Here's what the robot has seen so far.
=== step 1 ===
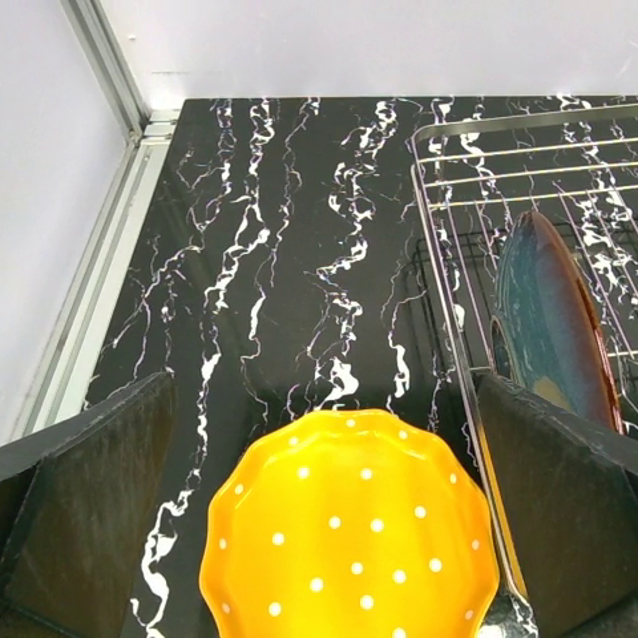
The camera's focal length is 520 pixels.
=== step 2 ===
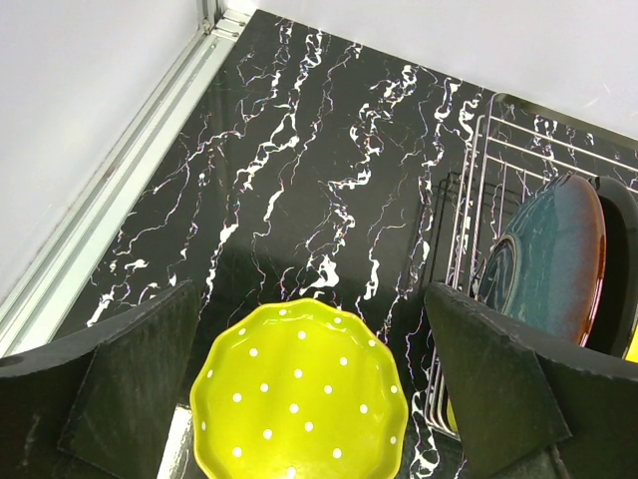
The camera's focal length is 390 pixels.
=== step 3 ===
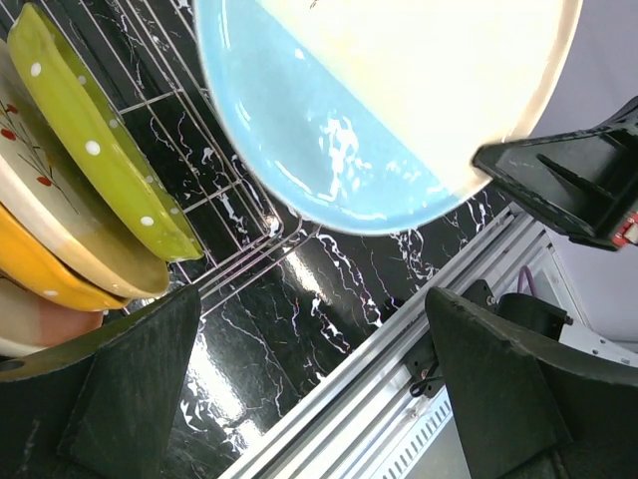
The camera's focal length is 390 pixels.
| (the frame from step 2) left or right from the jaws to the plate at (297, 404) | left |
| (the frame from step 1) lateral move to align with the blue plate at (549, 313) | right by 10.6 centimeters |
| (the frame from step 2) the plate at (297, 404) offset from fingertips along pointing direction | 3.6 centimeters |
